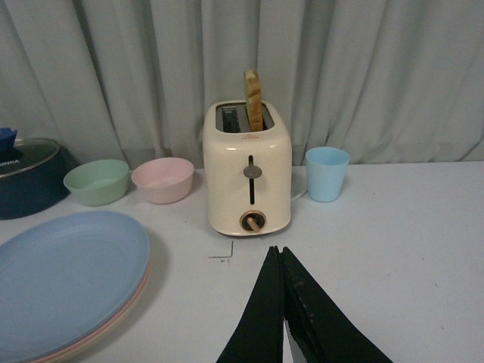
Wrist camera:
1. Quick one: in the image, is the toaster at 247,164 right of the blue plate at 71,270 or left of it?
right
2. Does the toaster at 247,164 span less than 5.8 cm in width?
No.
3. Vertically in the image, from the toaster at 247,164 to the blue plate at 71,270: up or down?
down
